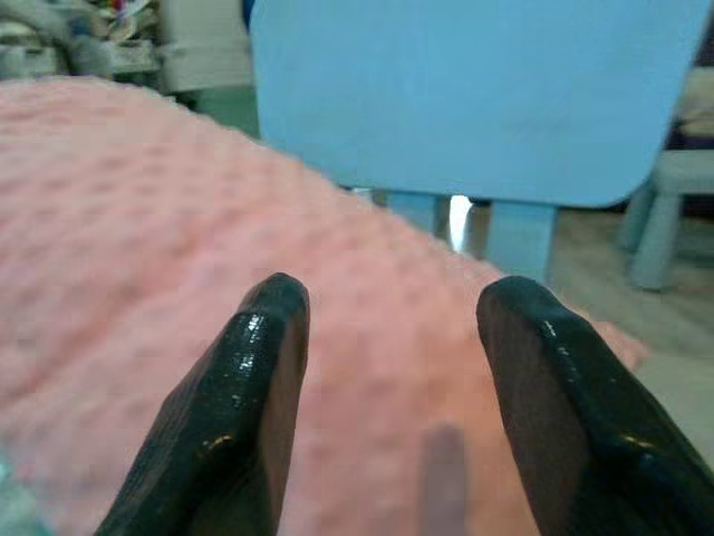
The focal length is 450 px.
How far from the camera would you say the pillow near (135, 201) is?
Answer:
0.176 metres
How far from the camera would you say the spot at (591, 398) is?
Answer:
0.062 metres
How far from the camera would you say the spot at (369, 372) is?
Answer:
0.135 metres
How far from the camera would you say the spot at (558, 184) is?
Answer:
0.314 metres
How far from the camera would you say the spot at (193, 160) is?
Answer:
0.205 metres
